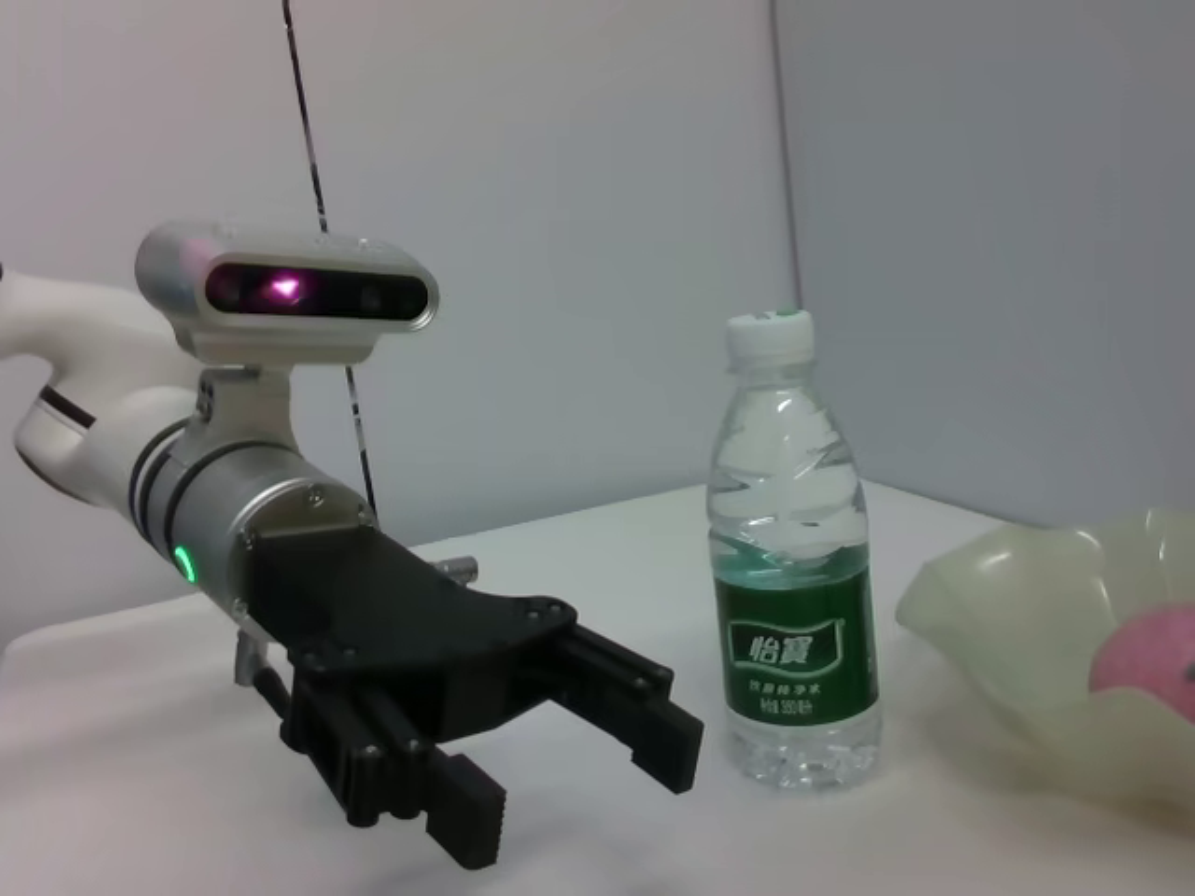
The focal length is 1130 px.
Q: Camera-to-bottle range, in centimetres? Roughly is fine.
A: 41
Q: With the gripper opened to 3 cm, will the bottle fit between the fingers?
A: Nope
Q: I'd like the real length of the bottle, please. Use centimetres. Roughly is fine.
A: 18
